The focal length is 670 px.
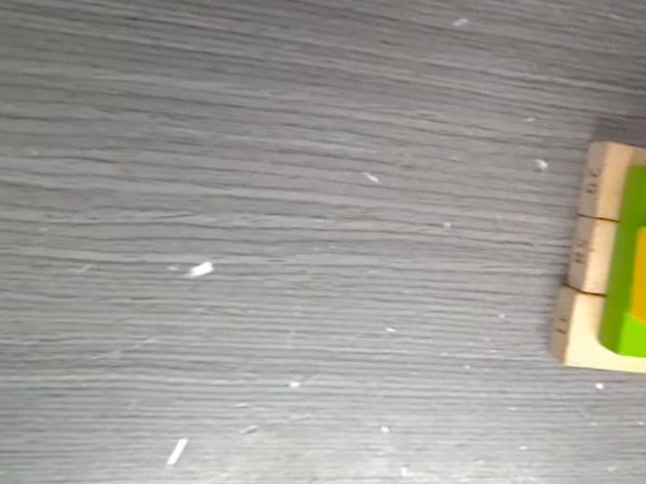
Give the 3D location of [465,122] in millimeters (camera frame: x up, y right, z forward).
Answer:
(38, 51, 225)

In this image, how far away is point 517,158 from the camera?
0.749 feet

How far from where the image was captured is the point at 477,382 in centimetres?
23.5

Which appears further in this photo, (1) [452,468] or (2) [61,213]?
(1) [452,468]

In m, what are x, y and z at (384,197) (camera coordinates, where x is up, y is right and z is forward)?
(0.014, 0.023, 0.225)

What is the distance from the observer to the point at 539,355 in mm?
237

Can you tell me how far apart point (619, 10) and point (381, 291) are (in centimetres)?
12.6

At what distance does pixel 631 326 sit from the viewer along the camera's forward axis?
8.20 inches

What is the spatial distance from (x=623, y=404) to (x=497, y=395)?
5.3 cm

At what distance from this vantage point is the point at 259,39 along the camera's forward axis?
21.7 centimetres

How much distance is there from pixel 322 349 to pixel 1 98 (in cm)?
11.8

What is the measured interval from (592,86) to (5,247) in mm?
197

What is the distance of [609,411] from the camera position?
24.2cm

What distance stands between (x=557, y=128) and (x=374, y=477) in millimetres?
134

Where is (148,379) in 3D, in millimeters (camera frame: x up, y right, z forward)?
(-42, -53, 225)

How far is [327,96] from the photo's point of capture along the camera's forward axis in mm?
221

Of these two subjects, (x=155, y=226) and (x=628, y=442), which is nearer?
(x=155, y=226)

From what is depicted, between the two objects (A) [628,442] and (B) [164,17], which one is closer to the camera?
(B) [164,17]

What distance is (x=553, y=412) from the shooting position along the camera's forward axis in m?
0.24

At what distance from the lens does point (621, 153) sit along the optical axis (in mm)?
217

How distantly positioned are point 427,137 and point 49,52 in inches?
4.59
